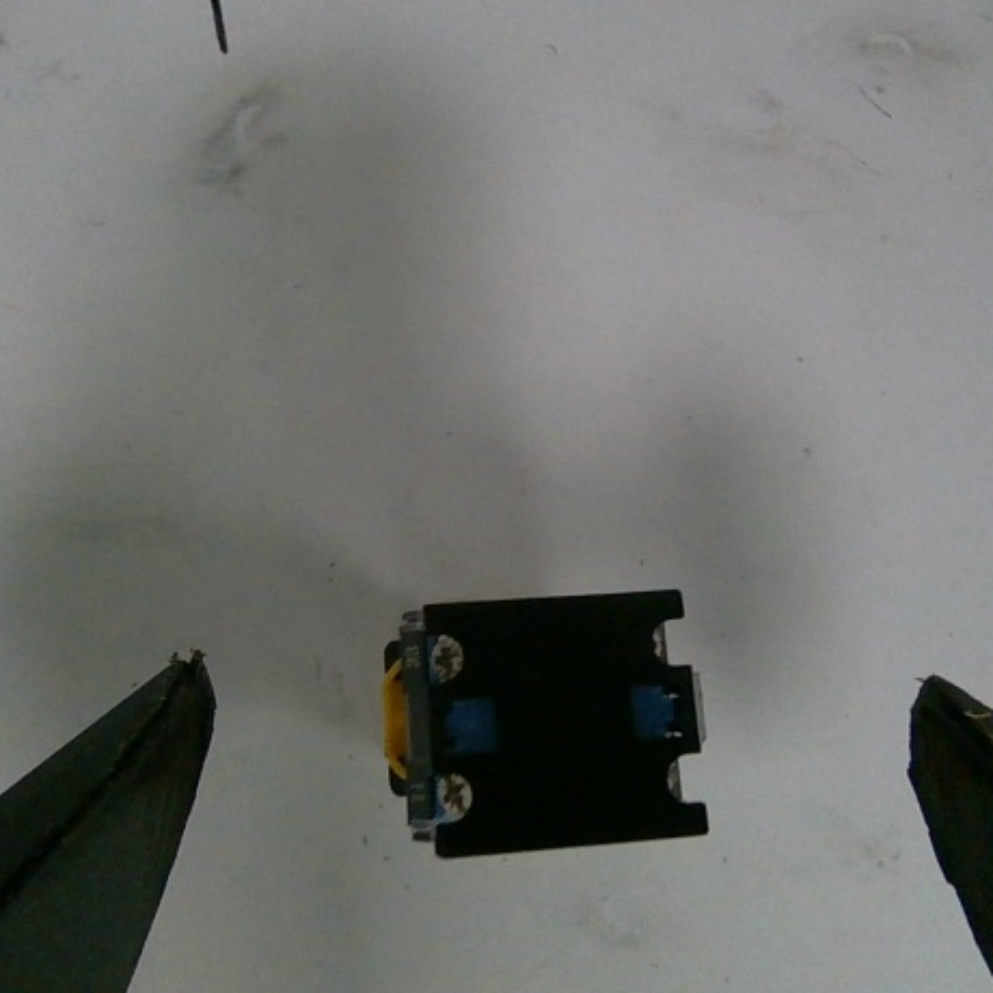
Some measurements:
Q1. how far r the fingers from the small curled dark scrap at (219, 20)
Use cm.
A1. Roughly 18.4 cm.

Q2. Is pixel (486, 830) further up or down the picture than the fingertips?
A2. Down.

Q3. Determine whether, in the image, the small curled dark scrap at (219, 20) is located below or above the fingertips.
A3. Above.

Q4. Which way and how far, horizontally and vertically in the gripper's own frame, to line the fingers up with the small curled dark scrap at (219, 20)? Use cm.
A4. 7.0 cm left / 6.4 cm up.

